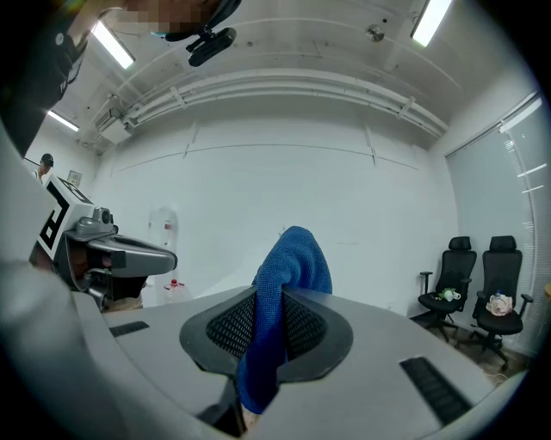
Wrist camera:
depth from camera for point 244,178 I'd say 1404 mm.
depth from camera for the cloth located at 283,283 I'd say 91 mm.
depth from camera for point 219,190 I'd say 1416 mm.
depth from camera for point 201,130 I'd say 1594 mm.
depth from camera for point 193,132 I'd say 1593 mm.
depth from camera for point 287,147 I'd say 1407 mm.
